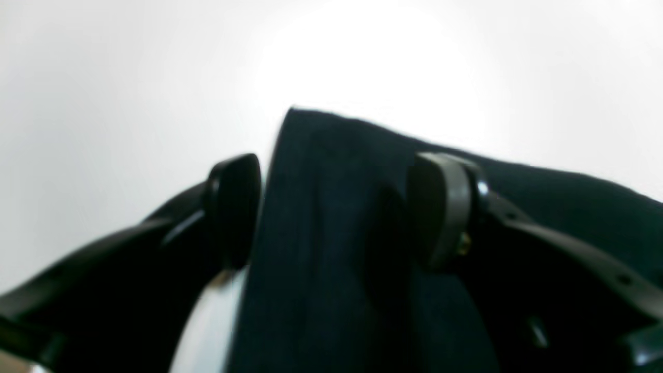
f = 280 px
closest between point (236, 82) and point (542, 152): point (236, 82)
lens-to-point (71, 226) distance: 0.112 meters
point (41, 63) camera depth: 0.123 meters
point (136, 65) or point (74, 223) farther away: point (136, 65)
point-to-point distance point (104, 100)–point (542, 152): 0.235 meters
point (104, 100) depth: 0.126 meters
